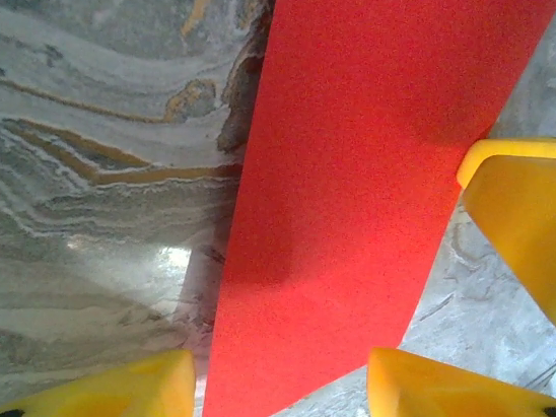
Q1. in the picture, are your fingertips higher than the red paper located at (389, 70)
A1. No.

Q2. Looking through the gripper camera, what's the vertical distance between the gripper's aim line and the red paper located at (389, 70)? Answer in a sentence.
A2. Aligning the fingers with the red paper, as seen in the wrist camera, takes a vertical move of 6.3 cm up.

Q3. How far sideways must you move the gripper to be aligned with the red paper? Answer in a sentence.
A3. Seen from the wrist camera, the red paper is offset from the fingertips by 2.5 cm to the right.

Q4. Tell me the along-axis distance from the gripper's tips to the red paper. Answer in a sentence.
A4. Looking down the gripper's axis, the fingertips are behind the red paper by 3.0 cm.

